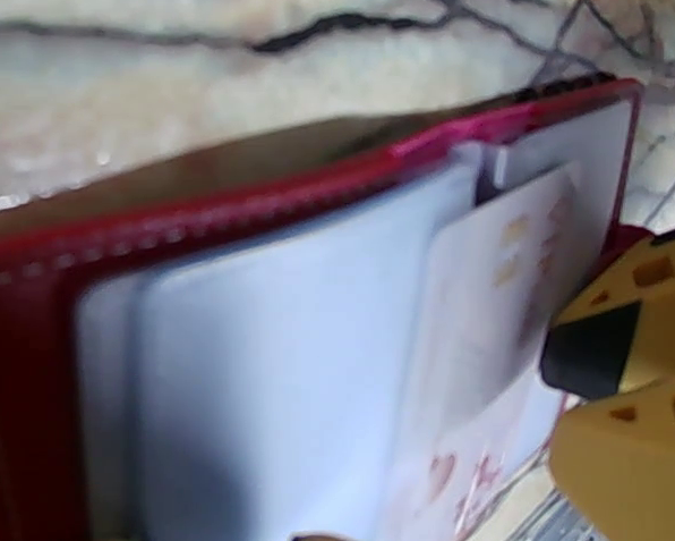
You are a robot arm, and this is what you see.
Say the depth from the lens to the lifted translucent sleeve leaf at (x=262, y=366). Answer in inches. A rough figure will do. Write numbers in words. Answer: three inches
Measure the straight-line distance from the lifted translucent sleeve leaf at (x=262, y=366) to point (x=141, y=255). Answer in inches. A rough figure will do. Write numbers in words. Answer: one inch
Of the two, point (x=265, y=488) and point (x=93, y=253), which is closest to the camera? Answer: point (x=93, y=253)
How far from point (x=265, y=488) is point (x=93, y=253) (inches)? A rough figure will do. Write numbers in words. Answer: two inches
